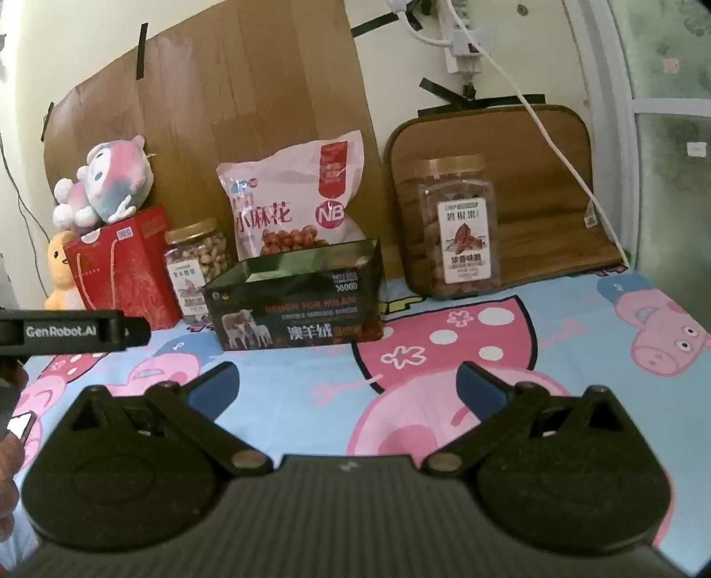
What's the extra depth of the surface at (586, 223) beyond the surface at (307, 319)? Looks like 12.2cm.
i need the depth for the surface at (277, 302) I'd estimate 35.1cm.
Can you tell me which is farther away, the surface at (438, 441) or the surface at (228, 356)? The surface at (228, 356), by depth.
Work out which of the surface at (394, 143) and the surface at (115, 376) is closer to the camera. The surface at (115, 376) is in front.
